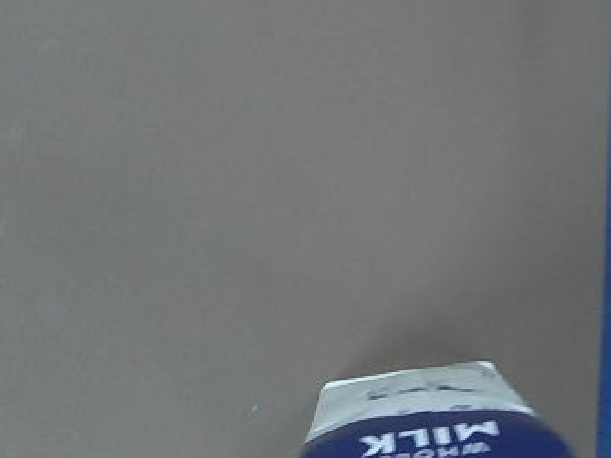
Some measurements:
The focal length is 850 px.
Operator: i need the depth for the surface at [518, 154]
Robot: 359 millimetres
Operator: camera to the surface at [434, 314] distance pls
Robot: 360 millimetres
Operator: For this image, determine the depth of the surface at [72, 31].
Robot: 374 millimetres
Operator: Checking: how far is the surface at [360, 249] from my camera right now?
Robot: 363 millimetres
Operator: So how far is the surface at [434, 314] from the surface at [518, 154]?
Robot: 78 millimetres
